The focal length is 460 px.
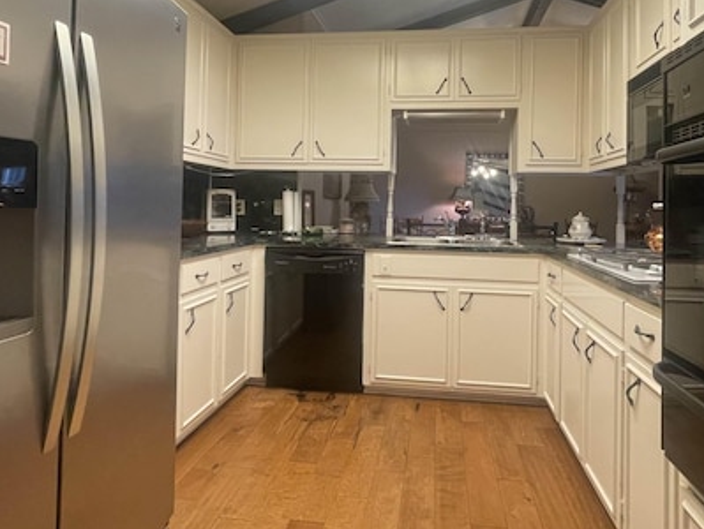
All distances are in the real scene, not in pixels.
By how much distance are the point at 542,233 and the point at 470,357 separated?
1107 mm

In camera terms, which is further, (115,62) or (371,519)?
(371,519)

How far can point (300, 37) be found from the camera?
9.75 ft

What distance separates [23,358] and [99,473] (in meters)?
0.42

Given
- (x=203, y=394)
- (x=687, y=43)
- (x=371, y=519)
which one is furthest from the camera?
(x=203, y=394)

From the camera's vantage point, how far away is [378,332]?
2.77 meters

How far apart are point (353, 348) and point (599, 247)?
153cm

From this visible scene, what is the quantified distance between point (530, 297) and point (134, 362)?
1994 millimetres

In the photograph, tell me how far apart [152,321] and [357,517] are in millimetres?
1007

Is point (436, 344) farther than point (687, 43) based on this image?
Yes

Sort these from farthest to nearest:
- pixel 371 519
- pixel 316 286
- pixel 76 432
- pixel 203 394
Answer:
pixel 316 286, pixel 203 394, pixel 371 519, pixel 76 432

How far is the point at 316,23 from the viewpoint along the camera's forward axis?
11.7 feet

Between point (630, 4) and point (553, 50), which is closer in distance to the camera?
point (630, 4)

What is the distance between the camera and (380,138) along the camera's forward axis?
2.98m

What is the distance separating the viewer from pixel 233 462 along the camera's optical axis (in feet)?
7.00

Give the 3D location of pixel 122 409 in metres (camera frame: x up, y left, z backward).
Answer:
(-0.36, 0.59, -1.30)

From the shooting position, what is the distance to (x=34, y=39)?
2.92 ft

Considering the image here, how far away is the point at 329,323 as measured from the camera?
2.82m

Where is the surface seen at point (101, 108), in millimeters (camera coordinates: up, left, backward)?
(360, 563, -1054)

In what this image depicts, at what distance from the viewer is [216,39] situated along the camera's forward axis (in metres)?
2.76

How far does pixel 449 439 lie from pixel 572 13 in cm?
370

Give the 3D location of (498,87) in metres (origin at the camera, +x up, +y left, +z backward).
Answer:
(1.15, -0.95, -2.81)

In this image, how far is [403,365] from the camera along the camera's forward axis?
2.75 m
